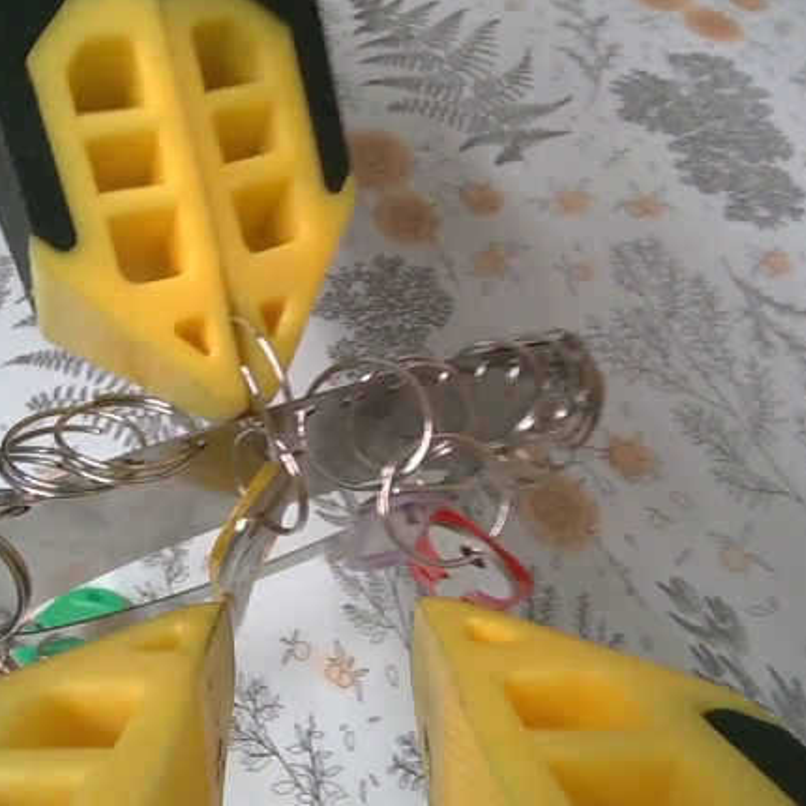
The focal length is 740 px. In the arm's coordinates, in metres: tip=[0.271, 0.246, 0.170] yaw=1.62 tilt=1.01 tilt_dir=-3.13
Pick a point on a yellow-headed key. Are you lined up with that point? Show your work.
Yellow-headed key: pixel (242, 535)
Where the gripper would land, going straight down: (291, 746)
Error right in the picture ≈ -0.012 m
Error up in the picture ≈ 0.023 m
Picture right, in the arm's axes = (cos(yaw), sin(yaw)) = (cos(1.62), sin(1.62)) = (-0.049, 0.999)
Picture up, in the arm's axes = (-sin(yaw), cos(yaw)) = (-0.999, -0.049)
Move = error right × picture right + error up × picture up = -0.012 × (-0.049, 0.999) + 0.023 × (-0.999, -0.049) = (-0.022, -0.013) m
Target = tip + move = (0.271, 0.246) + (-0.022, -0.013) = (0.249, 0.233) m
Distance to move = √((-0.022)² + (-0.013)²) = 0.026 m
Lined up (within 0.02 m)? 0.026 ≥ 0.02, so no
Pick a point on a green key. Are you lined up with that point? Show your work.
Green key: pixel (74, 615)
Where the gripper would land, going straight down: (291, 746)
Error right in the picture ≈ -0.071 m
Error up in the picture ≈ 0.039 m
Picture right, in the arm's axes = (cos(yaw), sin(yaw)) = (cos(1.62), sin(1.62)) = (-0.049, 0.999)
Picture up, in the arm's axes = (-sin(yaw), cos(yaw)) = (-0.999, -0.049)
Move = error right × picture right + error up × picture up = -0.071 × (-0.049, 0.999) + 0.039 × (-0.999, -0.049) = (-0.035, -0.073) m
Target = tip + move = (0.271, 0.246) + (-0.035, -0.073) = (0.236, 0.173) m
Distance to move = √((-0.035)² + (-0.073)²) = 0.081 m
Lined up (within 0.02 m)? 0.081 ≥ 0.02, so no
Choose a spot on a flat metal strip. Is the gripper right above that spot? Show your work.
Flat metal strip: pixel (115, 535)
Where the gripper would land, going straight down: (291, 746)
Error right in the picture ≈ -0.036 m
Error up in the picture ≈ 0.026 m
Picture right, in the arm's axes = (cos(yaw), sin(yaw)) = (cos(1.62), sin(1.62)) = (-0.049, 0.999)
Picture up, in the arm's axes = (-sin(yaw), cos(yaw)) = (-0.999, -0.049)
Move = error right × picture right + error up × picture up = -0.036 × (-0.049, 0.999) + 0.026 × (-0.999, -0.049) = (-0.024, -0.037) m
Target = tip + move = (0.271, 0.246) + (-0.024, -0.037) = (0.247, 0.209) m
Distance to move = √((-0.024)² + (-0.037)²) = 0.044 m
Lined up (within 0.02 m)? 0.044 ≥ 0.02, so no
